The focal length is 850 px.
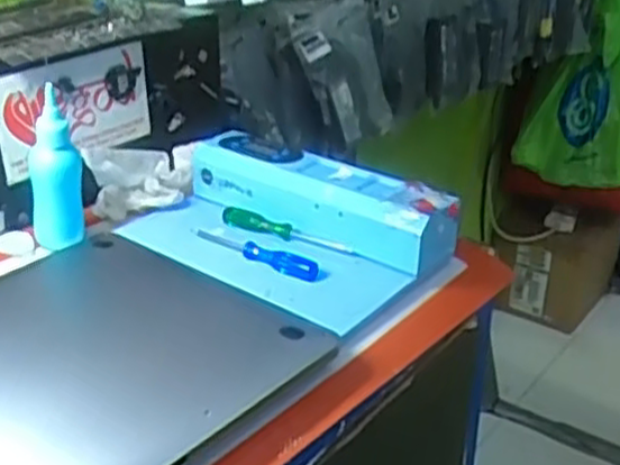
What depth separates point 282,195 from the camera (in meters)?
0.612

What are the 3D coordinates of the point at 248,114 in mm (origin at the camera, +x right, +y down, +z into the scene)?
(-67, -129, 921)

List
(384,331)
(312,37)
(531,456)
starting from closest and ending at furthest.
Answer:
(384,331), (312,37), (531,456)

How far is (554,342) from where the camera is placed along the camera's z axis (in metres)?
1.885

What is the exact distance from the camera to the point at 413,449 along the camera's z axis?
2.140 ft

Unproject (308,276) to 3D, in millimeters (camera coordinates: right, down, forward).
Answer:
(-1, 29, 563)

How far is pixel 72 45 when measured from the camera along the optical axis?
0.608m

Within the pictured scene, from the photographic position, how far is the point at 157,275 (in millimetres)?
583

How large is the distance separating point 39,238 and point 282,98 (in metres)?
0.406

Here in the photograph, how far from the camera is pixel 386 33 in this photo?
1081 millimetres

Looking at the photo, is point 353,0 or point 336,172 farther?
point 353,0

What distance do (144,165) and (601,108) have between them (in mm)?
1230

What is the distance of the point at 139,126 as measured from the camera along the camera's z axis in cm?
68.7

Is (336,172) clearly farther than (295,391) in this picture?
Yes

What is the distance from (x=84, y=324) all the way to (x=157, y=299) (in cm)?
5.8

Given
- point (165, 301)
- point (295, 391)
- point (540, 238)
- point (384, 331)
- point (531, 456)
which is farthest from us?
point (540, 238)

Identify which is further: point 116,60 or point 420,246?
point 116,60

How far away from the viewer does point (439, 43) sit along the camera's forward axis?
1.185 meters

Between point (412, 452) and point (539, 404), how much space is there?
3.869 ft

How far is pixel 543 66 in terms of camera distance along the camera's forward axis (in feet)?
4.936

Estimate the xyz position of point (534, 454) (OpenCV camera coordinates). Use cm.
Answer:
(42.3, 41.9, 160.9)

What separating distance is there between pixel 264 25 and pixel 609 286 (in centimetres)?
154.3

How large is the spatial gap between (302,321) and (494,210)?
1.529 meters
